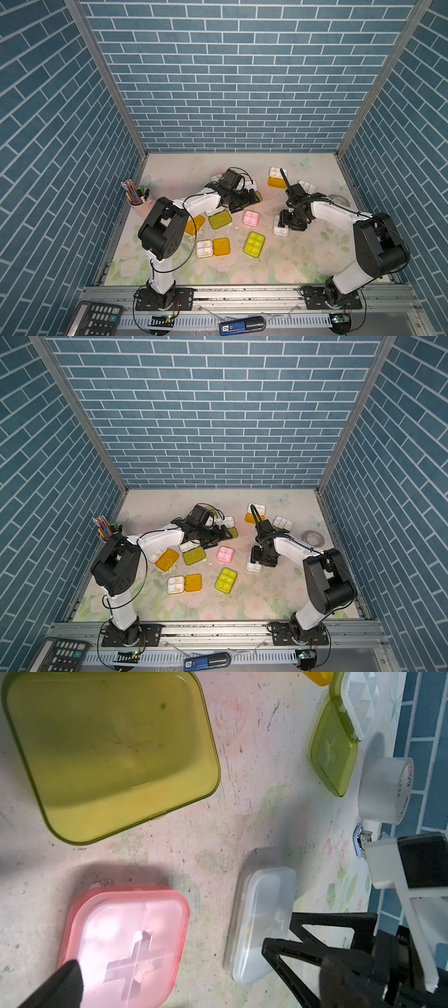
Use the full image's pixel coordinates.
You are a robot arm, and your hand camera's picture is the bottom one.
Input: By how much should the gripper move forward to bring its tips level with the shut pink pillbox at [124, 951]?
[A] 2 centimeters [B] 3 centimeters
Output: [B]
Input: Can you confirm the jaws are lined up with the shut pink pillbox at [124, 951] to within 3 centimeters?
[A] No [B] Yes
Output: [A]
